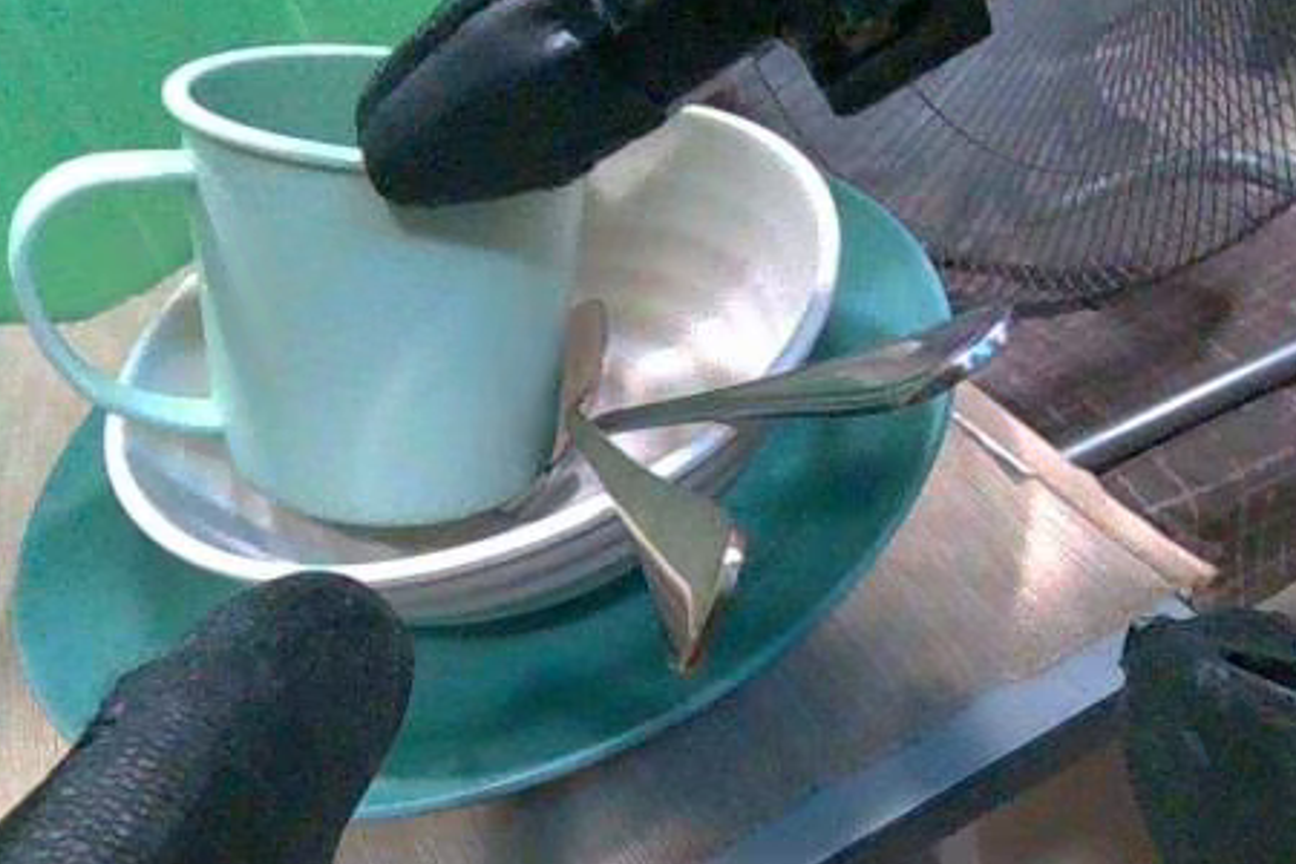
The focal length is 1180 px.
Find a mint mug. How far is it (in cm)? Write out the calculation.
Pixel: (378, 338)
Opposite edges: (98, 152), (554, 392)
Apparent size = sqrt((554 - 98)^2 + (392 - 152)^2) = 515 px
Actual size ≈ 8.9 cm
Depth = focal length * actual size / apparent size = 1180 * 8.9 / 515 = 20.4 cm
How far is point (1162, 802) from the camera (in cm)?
9.2
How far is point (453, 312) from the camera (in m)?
0.203
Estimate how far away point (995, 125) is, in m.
0.571
